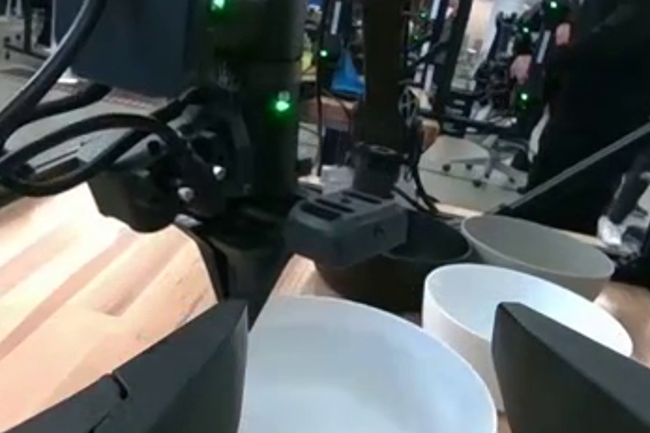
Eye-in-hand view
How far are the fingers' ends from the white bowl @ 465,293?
42.3 centimeters
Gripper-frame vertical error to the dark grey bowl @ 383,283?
down 17.9 centimeters
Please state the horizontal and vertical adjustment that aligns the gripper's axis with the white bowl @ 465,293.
right 10.7 centimeters, then down 17.5 centimeters
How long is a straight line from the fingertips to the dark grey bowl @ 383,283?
43.7 centimeters
